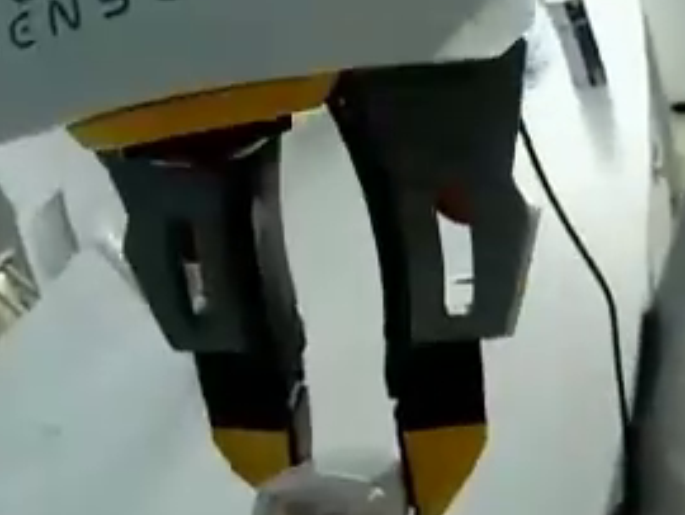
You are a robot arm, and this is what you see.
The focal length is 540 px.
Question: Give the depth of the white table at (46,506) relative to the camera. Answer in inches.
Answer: 17.1in

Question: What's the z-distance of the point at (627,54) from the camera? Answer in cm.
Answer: 73.9cm

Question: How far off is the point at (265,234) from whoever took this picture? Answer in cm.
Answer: 11.3cm

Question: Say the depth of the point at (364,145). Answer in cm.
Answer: 9.6cm

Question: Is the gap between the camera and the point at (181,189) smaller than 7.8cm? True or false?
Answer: false

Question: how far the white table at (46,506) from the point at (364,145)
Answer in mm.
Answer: 521mm

